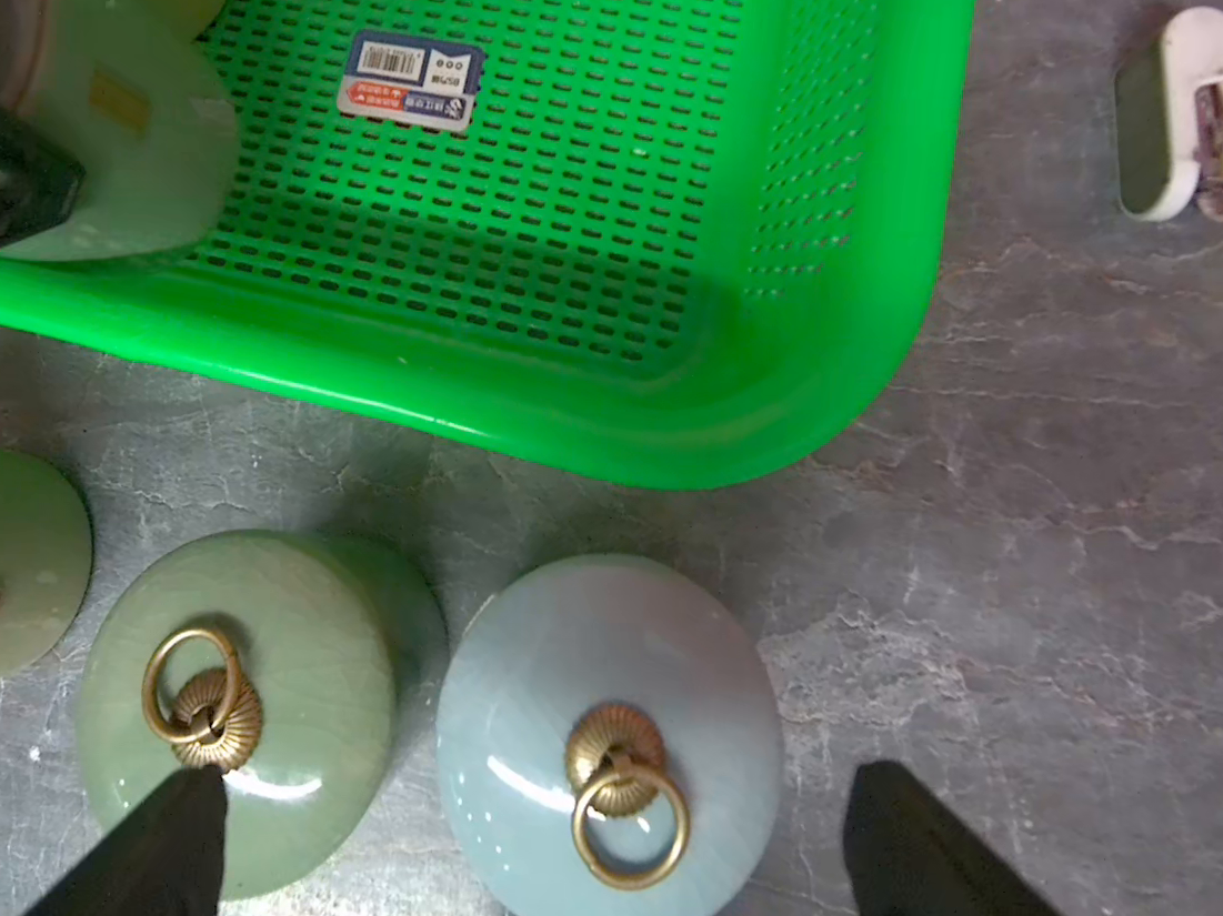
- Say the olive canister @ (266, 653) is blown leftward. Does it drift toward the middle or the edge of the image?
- the edge
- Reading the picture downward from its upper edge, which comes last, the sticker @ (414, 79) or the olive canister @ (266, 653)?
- the olive canister
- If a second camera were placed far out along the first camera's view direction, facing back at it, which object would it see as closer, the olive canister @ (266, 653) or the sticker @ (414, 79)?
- the sticker
